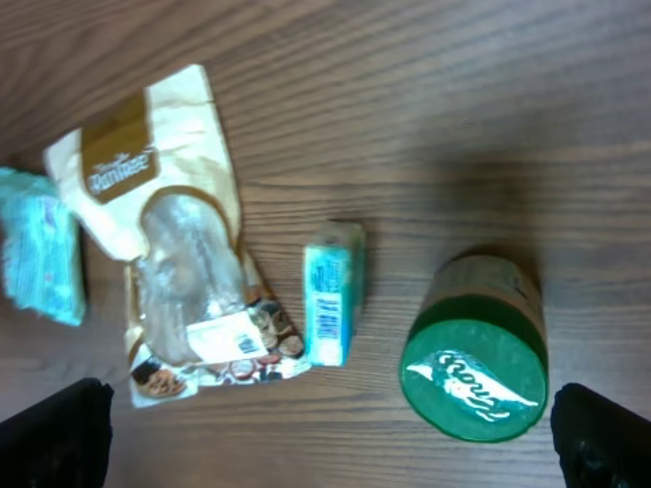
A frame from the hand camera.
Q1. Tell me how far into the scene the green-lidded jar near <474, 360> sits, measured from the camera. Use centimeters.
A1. ~18.6 centimeters

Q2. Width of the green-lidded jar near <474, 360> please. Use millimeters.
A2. ~59 millimeters

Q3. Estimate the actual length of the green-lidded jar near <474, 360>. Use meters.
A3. ~0.095 meters

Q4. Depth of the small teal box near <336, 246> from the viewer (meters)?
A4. ~0.241 meters

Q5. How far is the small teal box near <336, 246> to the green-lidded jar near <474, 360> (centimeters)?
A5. ~9.4 centimeters

